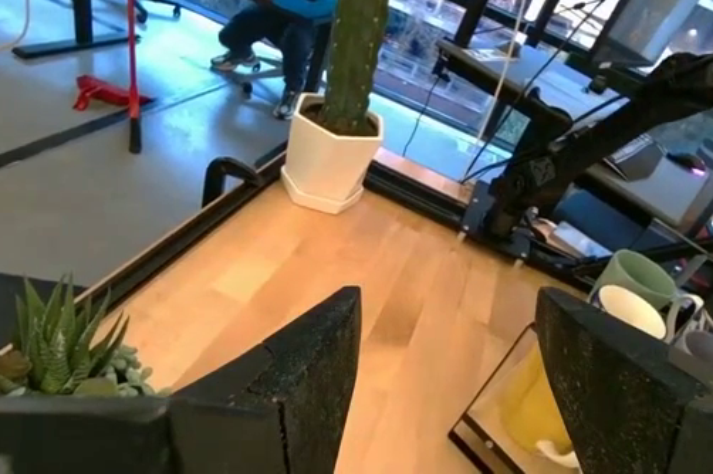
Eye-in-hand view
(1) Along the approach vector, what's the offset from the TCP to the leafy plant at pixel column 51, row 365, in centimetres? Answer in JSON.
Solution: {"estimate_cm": 15.7}
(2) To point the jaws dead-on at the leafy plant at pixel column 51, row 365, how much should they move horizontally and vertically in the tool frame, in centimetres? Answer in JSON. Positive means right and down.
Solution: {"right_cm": -24.8, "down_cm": 13.9}
